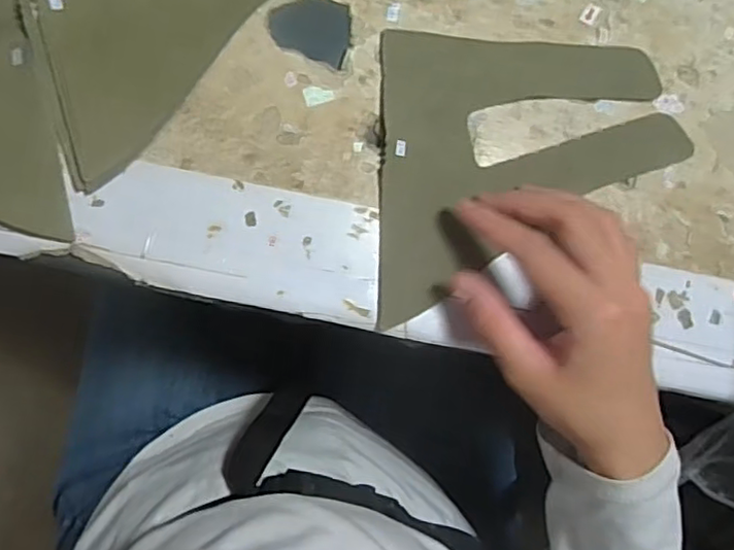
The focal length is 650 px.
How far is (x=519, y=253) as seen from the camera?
297mm

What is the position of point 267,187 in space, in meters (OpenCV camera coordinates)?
(-0.050, -0.044, 0.325)

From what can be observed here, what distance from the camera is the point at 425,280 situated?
0.332 meters

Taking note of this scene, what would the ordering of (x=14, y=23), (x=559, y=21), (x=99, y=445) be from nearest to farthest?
(x=14, y=23) → (x=559, y=21) → (x=99, y=445)

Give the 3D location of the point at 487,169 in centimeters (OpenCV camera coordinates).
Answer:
(6.2, -5.5, 33.8)

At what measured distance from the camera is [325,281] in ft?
1.069

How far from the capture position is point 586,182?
1.136ft

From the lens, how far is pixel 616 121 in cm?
35.1

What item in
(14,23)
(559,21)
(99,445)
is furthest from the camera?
(99,445)

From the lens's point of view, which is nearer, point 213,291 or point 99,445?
point 213,291

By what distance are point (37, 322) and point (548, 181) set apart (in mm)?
1089

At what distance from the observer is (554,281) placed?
0.288 metres

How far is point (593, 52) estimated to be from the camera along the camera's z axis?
1.141 ft

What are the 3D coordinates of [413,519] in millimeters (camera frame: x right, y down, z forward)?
(29, 150, 401)

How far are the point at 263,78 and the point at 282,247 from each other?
0.086 m

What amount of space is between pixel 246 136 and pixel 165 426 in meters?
0.261

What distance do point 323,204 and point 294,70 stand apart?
2.75 inches

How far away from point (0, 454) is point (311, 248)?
1086mm

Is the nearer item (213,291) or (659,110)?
(213,291)

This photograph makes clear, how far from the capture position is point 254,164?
12.77 inches

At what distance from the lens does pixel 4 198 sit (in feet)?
0.997

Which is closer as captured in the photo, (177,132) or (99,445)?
(177,132)

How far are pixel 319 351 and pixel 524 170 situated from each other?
26.7cm
